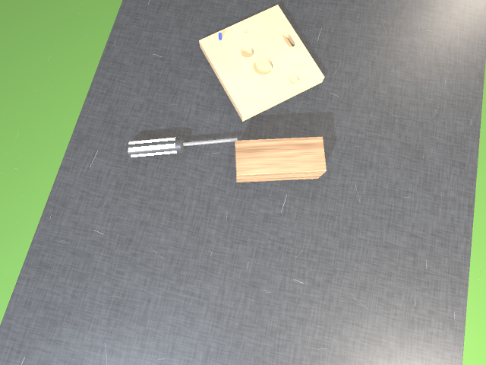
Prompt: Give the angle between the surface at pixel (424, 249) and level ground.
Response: Approx. 0 deg.

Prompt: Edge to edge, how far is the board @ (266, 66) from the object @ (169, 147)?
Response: Approx. 3.1 cm.

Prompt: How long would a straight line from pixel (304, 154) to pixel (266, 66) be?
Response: Approx. 16.4 cm.

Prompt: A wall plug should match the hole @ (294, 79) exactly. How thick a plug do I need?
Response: Approx. 1.5 cm.

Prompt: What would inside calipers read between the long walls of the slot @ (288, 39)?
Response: Approx. 1.2 cm.

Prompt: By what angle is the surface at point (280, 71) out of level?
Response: Approx. 0 deg.

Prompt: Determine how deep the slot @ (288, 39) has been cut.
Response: Approx. 1.3 cm.

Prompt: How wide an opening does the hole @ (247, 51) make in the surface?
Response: Approx. 2.0 cm.

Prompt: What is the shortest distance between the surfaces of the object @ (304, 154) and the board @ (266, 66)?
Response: Approx. 4.6 cm.

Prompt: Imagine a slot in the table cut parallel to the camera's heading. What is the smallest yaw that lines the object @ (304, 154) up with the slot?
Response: Approx. 83 deg.

